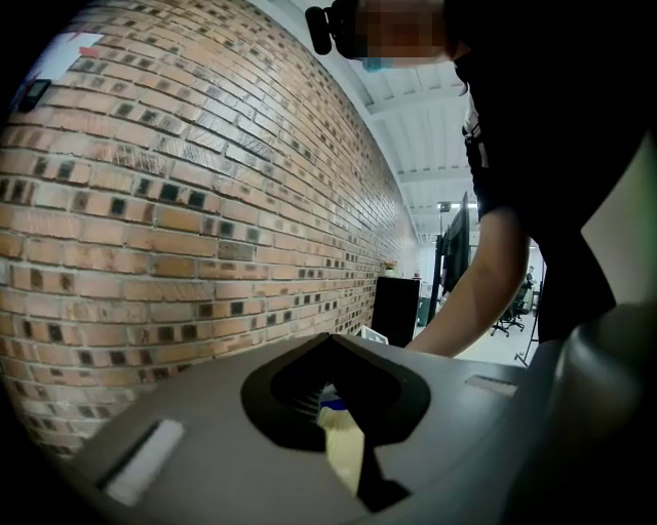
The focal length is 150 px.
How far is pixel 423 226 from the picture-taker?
145.42 inches

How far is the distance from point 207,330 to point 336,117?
51.79 inches

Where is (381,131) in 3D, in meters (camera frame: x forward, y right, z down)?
(1.741, 0.733, -1.800)

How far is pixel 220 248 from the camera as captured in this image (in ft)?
1.309

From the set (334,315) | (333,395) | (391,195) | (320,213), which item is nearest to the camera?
(333,395)

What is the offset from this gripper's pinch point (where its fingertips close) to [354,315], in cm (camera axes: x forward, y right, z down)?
(107.3, 19.7, 38.8)

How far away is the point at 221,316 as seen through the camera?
1.322 feet

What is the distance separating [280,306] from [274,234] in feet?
0.933

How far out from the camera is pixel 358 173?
110.6cm

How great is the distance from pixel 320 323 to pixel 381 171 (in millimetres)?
1686

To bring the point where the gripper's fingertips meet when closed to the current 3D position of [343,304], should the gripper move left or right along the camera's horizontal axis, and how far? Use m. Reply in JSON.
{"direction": "right", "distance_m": 0.090}

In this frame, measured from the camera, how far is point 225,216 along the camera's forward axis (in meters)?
0.402

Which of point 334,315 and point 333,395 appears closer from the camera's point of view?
point 333,395

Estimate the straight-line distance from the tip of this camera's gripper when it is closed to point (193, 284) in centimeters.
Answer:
44.0

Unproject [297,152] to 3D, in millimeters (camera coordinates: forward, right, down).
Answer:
(601, -141, -481)

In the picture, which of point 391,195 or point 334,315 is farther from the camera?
point 391,195

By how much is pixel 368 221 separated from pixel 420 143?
1859 mm

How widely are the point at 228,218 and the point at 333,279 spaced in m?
0.632

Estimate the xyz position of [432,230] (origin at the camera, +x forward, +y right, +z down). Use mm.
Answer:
(3618, 2742, -791)

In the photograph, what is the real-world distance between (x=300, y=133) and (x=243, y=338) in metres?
0.887

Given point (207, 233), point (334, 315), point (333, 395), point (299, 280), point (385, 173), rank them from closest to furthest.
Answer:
point (333, 395) < point (207, 233) < point (299, 280) < point (334, 315) < point (385, 173)

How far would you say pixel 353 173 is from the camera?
1.034 meters

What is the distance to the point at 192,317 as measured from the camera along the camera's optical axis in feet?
1.094

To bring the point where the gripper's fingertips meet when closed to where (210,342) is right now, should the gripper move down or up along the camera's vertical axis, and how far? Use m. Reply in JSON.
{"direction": "down", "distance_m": 0.200}

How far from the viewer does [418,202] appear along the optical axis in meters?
3.503

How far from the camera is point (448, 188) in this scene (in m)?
2.700

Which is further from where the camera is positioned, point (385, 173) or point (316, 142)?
point (385, 173)
